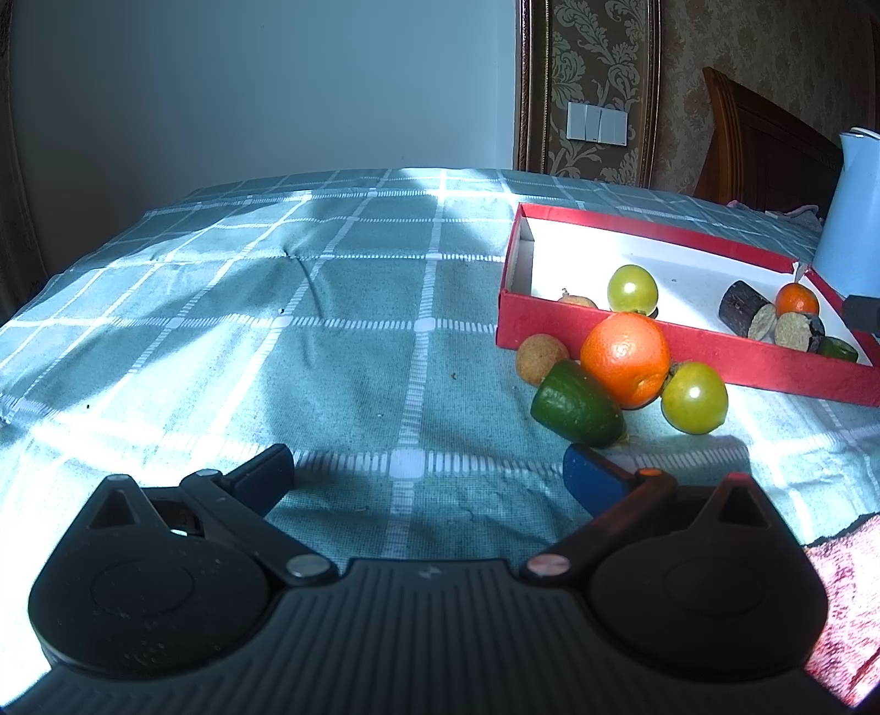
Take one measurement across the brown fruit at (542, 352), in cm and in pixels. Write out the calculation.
True size ≈ 2.5 cm
Edges: (518, 374), (557, 339)
Size in the image = √((557 - 518)² + (374 - 339)²) = 52 px
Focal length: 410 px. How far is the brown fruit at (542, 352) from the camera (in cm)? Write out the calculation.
Depth = focal length · true size / size in the image = 410 · 2.5 / 52 = 19.7 cm
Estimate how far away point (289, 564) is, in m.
0.061
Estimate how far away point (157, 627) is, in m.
0.038
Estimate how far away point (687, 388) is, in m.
0.156
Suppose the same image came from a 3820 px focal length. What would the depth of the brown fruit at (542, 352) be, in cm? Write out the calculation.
Depth = focal length · true size / size in the image = 3820 · 2.5 / 52 = 183.7 cm
